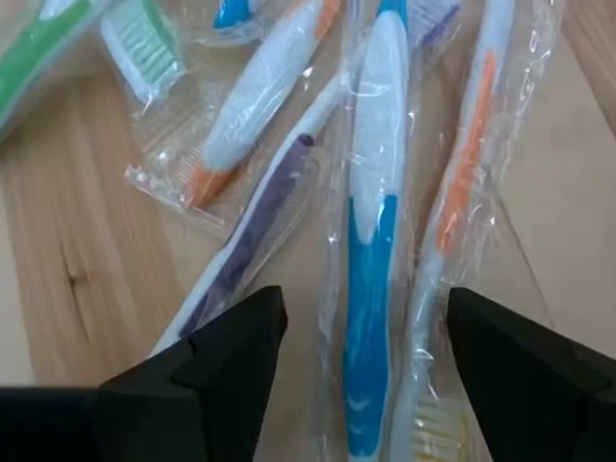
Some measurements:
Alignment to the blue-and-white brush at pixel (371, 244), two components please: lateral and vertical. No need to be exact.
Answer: 0 cm right; 2 cm up
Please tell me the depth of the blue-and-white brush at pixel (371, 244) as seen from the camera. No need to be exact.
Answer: 10 cm
